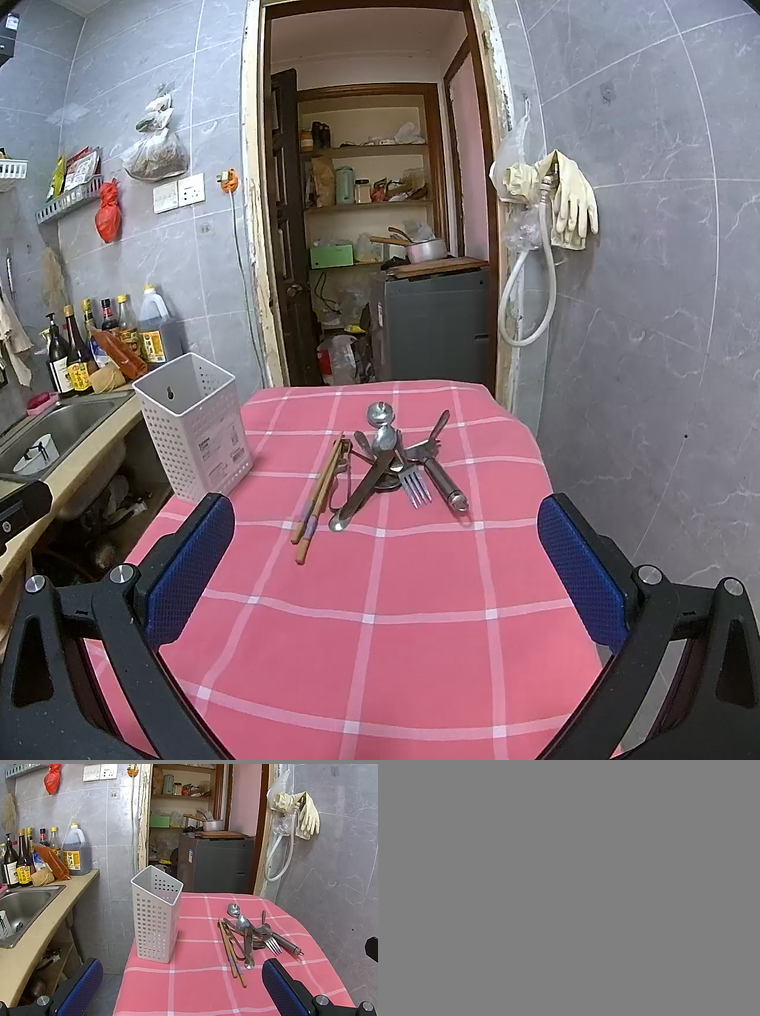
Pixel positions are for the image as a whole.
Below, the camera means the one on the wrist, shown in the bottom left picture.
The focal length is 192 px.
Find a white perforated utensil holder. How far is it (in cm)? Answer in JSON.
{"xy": [156, 914], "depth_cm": 33.0}
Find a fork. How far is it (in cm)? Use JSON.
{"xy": [273, 945], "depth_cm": 42.4}
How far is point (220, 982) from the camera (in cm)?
32.8
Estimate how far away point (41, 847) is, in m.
0.61
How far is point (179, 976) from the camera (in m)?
0.34
